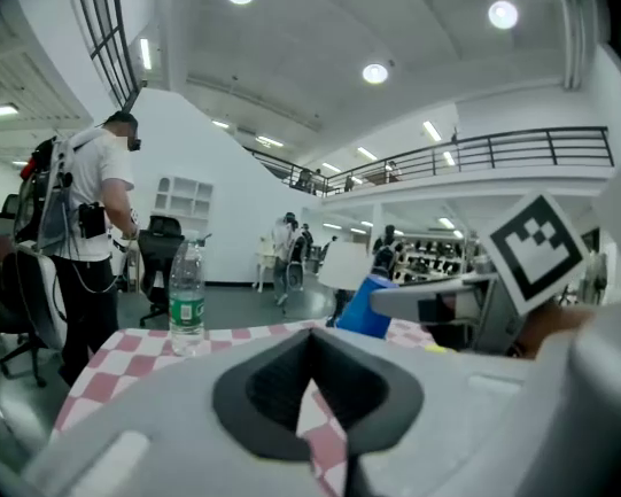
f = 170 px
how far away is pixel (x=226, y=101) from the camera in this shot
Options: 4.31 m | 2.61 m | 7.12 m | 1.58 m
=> 4.31 m
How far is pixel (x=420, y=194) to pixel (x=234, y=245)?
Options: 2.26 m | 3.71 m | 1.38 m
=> 3.71 m
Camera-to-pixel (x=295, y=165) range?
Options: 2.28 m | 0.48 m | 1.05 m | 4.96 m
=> 4.96 m
